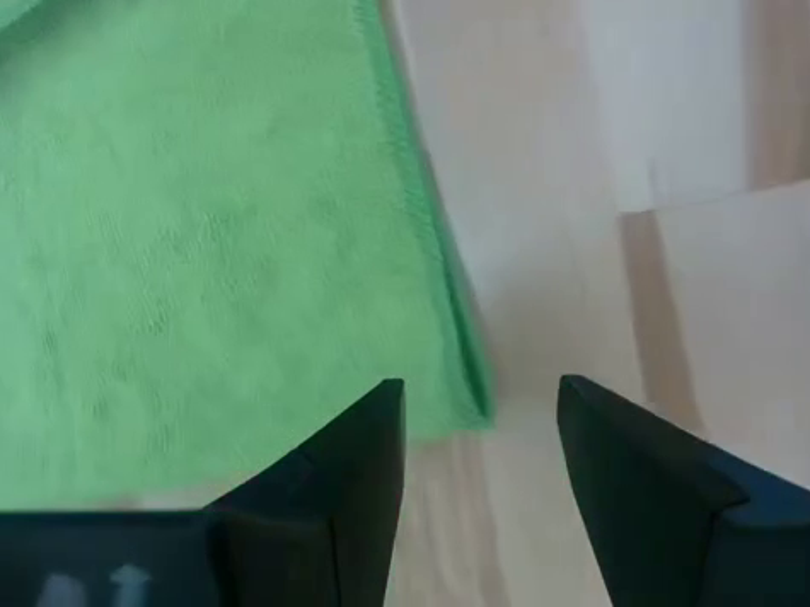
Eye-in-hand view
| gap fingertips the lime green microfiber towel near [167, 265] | 0.124 m |
